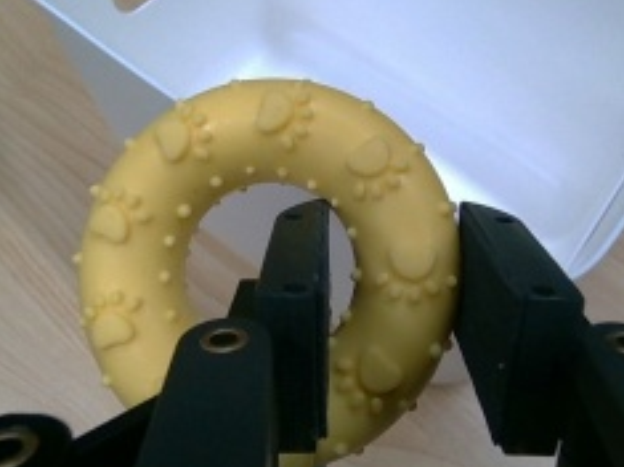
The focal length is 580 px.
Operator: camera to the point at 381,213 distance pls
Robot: 9.3 cm or so.
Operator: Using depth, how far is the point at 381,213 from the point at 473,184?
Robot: I'd say 27.3 cm.
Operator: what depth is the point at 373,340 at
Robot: The depth is 9.4 cm.
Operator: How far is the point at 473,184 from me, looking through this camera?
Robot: Around 35.0 cm.
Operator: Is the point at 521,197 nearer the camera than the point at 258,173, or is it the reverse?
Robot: Going with the point at 258,173.
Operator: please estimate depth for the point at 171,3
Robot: The point at 171,3 sits about 32.0 cm away.
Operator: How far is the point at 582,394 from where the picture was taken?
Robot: Depth: 6.7 cm.
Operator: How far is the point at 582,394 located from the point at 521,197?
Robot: Estimated: 29.4 cm.
